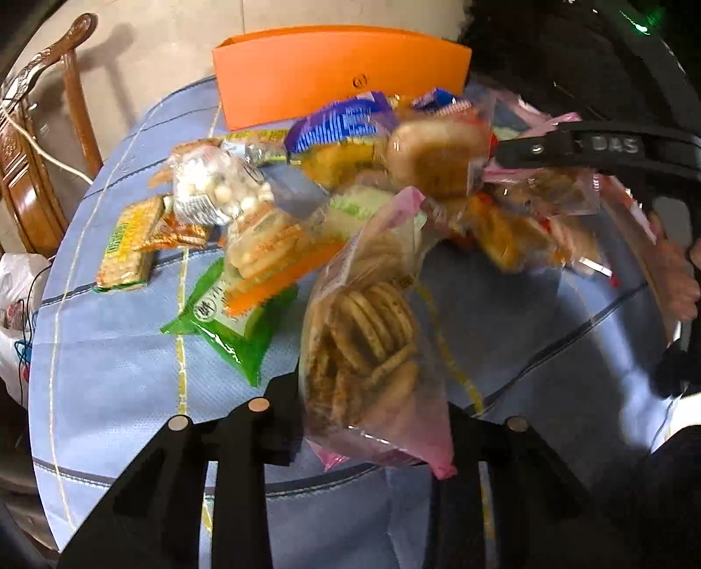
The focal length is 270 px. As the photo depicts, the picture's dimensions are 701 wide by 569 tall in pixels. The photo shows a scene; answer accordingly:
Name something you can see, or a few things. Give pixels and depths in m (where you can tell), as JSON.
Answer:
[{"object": "blue checked tablecloth", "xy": [109, 372]}, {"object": "wooden chair", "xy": [39, 143]}, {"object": "yellow wafer pack", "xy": [126, 244], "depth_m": 0.155}, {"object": "green packet", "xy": [228, 323], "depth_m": 0.117}]

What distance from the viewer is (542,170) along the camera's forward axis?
0.396 feet

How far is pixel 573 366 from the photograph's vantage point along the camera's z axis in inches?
5.47

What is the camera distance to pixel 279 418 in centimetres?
7.3

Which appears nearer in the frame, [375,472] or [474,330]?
[375,472]

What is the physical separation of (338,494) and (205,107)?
1.671 ft

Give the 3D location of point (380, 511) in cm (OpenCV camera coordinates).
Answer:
(1.6, 10.9, 9.9)

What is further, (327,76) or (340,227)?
(327,76)

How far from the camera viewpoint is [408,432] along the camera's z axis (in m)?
0.06

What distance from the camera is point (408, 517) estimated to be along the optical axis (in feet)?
0.32

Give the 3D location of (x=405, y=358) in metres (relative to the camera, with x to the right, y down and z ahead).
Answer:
(0.017, 0.020, 0.075)

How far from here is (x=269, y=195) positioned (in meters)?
0.18

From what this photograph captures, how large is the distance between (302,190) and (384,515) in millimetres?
228

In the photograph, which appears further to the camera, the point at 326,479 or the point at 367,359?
the point at 326,479

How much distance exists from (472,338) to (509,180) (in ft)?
0.34

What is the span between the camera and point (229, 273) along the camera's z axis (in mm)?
121

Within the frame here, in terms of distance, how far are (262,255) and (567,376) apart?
0.688 feet

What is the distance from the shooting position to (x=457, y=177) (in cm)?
16.5
